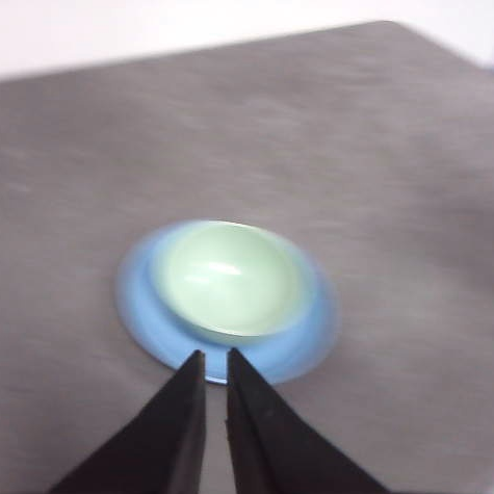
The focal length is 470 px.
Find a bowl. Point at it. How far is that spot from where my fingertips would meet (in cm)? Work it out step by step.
Where the fingertips would meet: pixel (220, 363), depth ≈ 12.3 cm
Bowl: pixel (235, 279), depth ≈ 50.8 cm
Forward = object depth − fingertip depth = 50.8 − 12.3 = 38.5 cm
Right of the fingertips ≈ 1.9 cm
Down from the fingertips ≈ 0.2 cm
Straight-line distance = √(forward² + right² + down²) = √(38.5² + 1.9² + 0.2²) = 38.5 cm
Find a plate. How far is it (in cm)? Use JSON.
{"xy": [131, 304], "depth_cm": 46.8}
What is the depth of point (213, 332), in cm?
43.2
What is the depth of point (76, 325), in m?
0.45
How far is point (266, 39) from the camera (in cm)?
98.0
